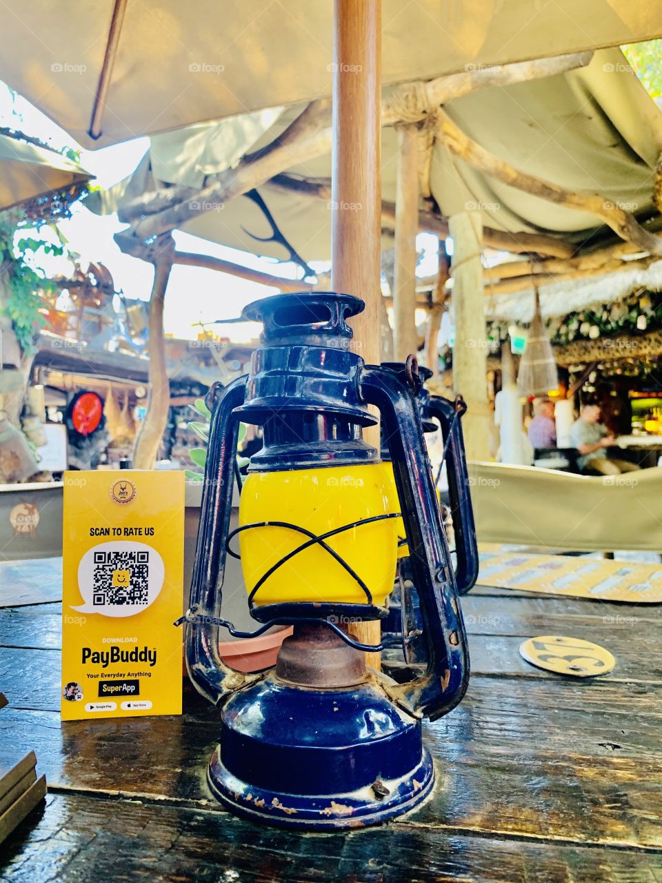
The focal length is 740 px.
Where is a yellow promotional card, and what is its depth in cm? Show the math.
Position in the image: (123, 593)
Edges: (119, 715), (125, 470)
Apparent span = √((125 - 119)² + (715 - 470)²) = 245 px
True span ≈ 14.4 cm
Depth = focal length × true span / apparent span = 740 × 14.4 / 245 = 43.5 cm
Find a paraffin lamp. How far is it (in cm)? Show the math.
Position in the image: (321, 579)
Edges: (312, 296), (329, 826)
Apparent span = √((329 - 312)² + (826 - 296)²) = 530 px
True span ≈ 24.5 cm
Depth = focal length × true span / apparent span = 740 × 24.5 / 530 = 34.2 cm
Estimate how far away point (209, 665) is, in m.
0.379
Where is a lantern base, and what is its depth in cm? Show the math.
Position in the image: (318, 757)
Edges: (214, 751), (432, 764)
Apparent span = √((432 - 214)² + (764 - 751)²) = 218 px
True span ≈ 9.8 cm
Depth = focal length × true span / apparent span = 740 × 9.8 / 218 = 33.3 cm
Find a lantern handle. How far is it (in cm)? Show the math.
Position in the image: (422, 548)
Edges: (390, 371), (448, 710)
Apparent span = √((448 - 390)² + (710 - 371)²) = 344 px
True span ≈ 15.8 cm
Depth = focal length × true span / apparent span = 740 × 15.8 / 344 = 34.0 cm
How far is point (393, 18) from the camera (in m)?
0.628
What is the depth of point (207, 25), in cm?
64.7
